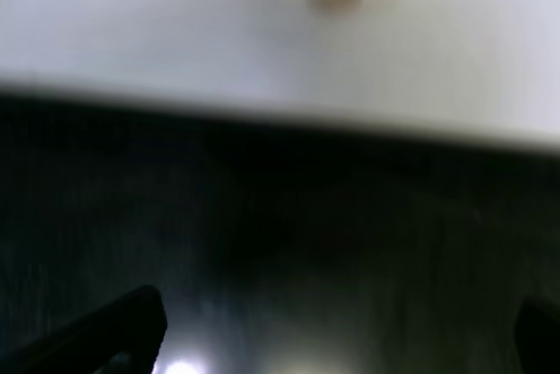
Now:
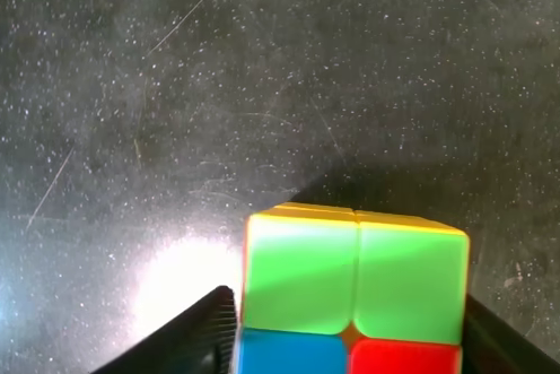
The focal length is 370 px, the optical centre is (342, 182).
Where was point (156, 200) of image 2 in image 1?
out of view
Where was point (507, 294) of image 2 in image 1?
out of view
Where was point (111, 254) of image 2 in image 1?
out of view
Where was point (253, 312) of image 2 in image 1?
out of view
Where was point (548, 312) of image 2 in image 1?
out of view
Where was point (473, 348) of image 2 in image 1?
on the gripper
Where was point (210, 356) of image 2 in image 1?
on the gripper
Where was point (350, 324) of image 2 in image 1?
out of view
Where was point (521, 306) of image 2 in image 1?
out of view
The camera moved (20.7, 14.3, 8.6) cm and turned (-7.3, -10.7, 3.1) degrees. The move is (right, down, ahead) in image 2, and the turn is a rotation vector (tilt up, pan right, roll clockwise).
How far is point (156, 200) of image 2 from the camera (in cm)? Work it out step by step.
In image 1: out of view, so can't triangulate
Depth by eye ≈ 12.7 cm
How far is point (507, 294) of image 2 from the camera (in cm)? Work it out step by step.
In image 1: out of view, so can't triangulate
Depth by eye ≈ 12.9 cm
